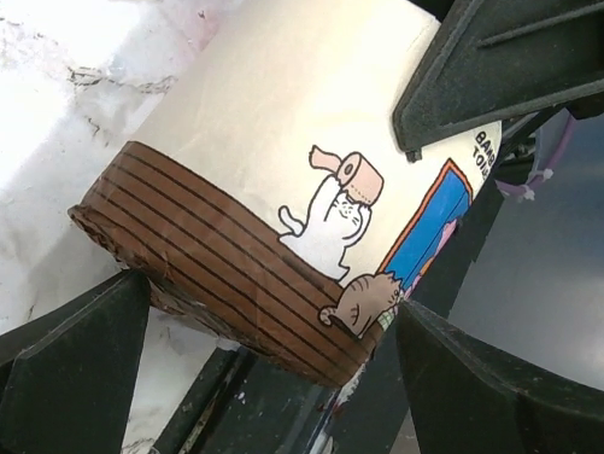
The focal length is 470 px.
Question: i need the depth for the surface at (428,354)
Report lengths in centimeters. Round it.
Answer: About 12 cm.

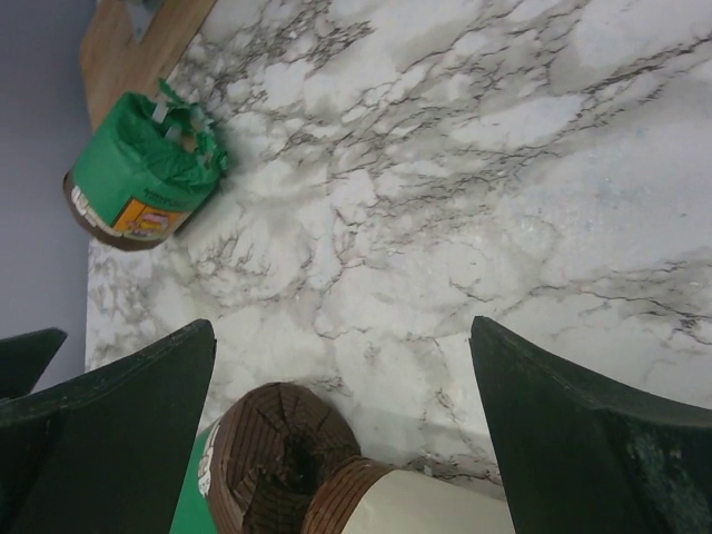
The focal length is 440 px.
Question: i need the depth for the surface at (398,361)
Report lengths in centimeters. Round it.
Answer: About 30 cm.

